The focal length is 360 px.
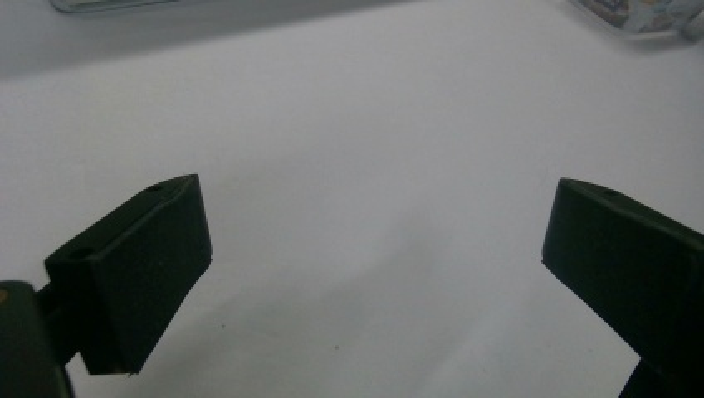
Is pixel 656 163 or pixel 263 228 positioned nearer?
pixel 263 228

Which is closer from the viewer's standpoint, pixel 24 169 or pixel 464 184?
pixel 24 169

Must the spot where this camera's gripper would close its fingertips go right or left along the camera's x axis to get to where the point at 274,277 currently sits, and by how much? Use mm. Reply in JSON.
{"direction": "left", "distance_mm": 38}

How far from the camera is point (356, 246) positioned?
0.143 meters

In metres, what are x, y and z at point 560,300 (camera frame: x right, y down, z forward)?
(0.088, 0.043, 0.150)

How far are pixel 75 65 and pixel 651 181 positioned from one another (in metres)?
0.321

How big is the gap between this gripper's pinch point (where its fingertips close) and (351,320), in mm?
39

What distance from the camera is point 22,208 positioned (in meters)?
0.122

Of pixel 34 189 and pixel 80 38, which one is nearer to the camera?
pixel 34 189

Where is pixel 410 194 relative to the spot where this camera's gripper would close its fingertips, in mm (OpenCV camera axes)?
(17, -8, 54)

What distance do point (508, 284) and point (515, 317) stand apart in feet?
0.046

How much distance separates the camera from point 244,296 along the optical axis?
0.121m

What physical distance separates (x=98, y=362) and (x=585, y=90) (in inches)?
12.43

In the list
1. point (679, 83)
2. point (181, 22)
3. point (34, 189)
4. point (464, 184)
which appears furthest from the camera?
point (679, 83)

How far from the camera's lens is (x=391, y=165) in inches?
6.90

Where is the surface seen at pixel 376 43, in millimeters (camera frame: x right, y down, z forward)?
(17, -103, 238)

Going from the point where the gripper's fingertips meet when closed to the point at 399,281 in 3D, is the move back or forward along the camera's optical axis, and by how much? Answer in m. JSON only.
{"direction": "forward", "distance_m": 0.026}

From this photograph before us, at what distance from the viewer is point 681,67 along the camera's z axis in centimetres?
32.7

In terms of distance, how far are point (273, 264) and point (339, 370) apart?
43 mm

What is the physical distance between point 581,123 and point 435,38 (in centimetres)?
11.5

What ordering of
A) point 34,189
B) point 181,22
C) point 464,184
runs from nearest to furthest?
point 34,189, point 464,184, point 181,22

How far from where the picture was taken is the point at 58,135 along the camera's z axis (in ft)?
0.469

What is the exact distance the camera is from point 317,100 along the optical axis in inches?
7.54

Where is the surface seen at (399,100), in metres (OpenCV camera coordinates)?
(0.028, -0.057, 0.207)

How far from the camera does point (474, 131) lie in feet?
0.673

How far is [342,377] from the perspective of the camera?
113 mm

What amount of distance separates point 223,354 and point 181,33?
6.88 inches
